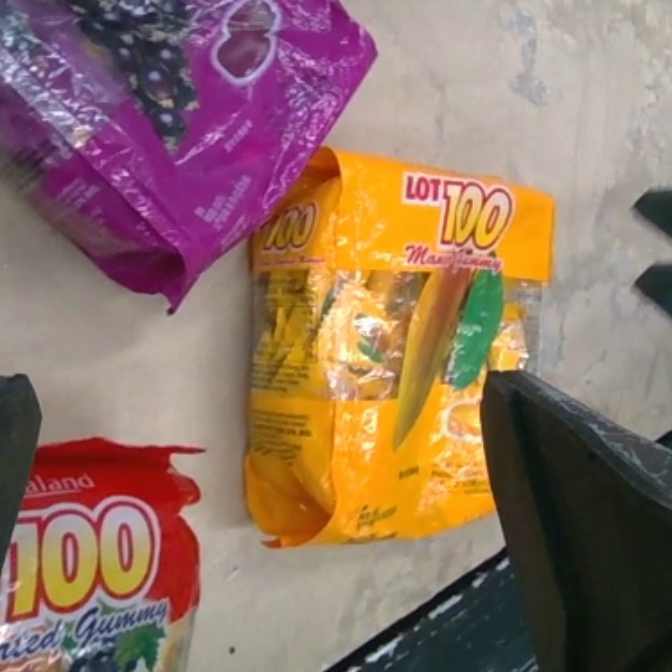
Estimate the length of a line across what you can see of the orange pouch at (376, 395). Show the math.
Actual size: about 14.9 cm
Edges: (351, 542), (416, 168)
Apparent size = sqrt((416 - 351)^2 + (542 - 168)^2) = 380 px
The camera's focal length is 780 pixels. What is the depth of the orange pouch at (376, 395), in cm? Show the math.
Depth = focal length * actual size / apparent size = 780 * 14.9 / 380 = 30.6 cm
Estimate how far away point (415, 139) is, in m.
0.41
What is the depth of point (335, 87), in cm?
30.3
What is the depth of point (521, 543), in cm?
12.9
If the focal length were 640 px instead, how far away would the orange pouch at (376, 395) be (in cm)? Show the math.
Depth = focal length * actual size / apparent size = 640 * 14.9 / 380 = 25.1 cm
